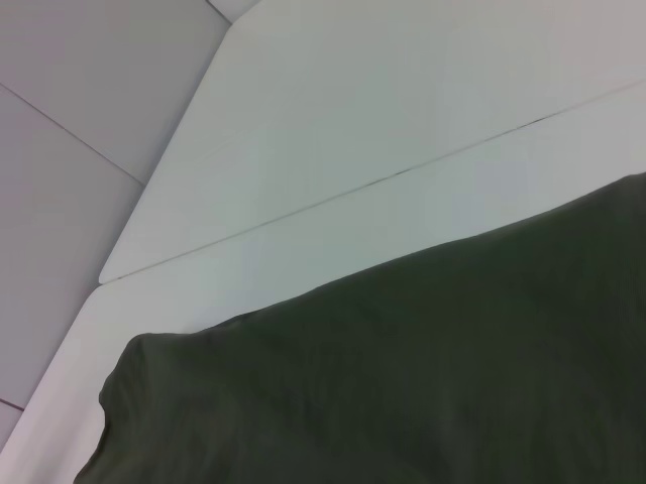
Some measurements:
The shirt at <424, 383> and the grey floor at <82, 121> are 81.1 centimetres apart.
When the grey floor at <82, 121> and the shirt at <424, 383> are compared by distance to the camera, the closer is the shirt.
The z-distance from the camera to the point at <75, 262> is 91.1 centimetres.
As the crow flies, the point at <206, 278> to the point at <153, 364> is 10.2 centimetres.
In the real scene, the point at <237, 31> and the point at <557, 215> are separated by 93.7 centimetres, point to point.
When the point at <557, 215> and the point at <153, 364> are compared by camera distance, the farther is the point at <153, 364>.
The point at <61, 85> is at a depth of 94.6 centimetres.
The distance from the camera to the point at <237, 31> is 114.3 centimetres.
